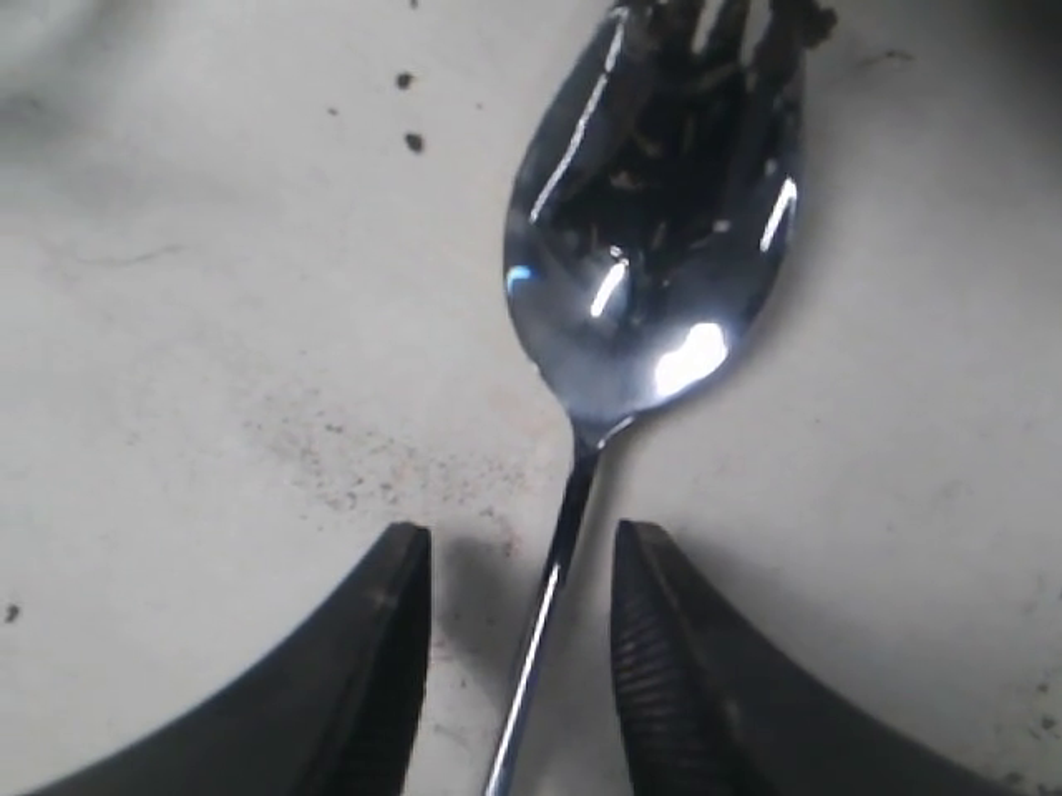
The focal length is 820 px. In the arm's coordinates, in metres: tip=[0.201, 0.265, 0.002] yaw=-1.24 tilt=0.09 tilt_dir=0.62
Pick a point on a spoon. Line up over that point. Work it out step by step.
Spoon: at (654, 189)
Going straight down, the gripper lands at: (525, 550)
Gap right in the picture ≈ 0.016 m
Gap up in the picture ≈ 0.056 m
Picture right, in the arm's axes = (cos(yaw), sin(yaw)) = (cos(-1.24), sin(-1.24)) = (0.325, -0.946)
Picture up, in the arm's axes = (-sin(yaw), cos(yaw)) = (0.946, 0.325)
Move = gap right · picture right + gap up · picture up = 0.016 · (0.325, -0.946) + 0.056 · (0.946, 0.325) = (0.058, 0.003) m
Goal = tip + move = (0.201, 0.265) + (0.058, 0.003) = (0.259, 0.268) m
Distance to move = √(0.058² + 0.003²) = 0.058 m
Already lined up (within 0.02 m)? 0.058 ≥ 0.02, so no
